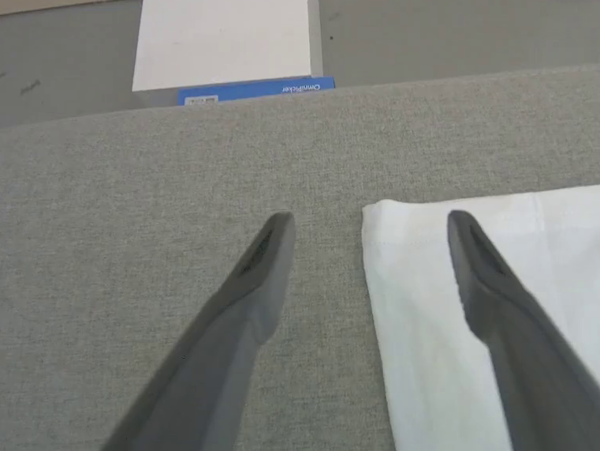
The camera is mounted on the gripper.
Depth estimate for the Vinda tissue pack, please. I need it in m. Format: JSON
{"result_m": null}
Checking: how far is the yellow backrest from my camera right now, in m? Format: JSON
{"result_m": null}
Is a white box visible? Format: JSON
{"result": true}
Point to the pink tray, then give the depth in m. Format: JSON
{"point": null, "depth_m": null}
Which is nearest the camera out of the surface at (488, 11) and the surface at (509, 82)? Format: JSON
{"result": "surface at (509, 82)"}
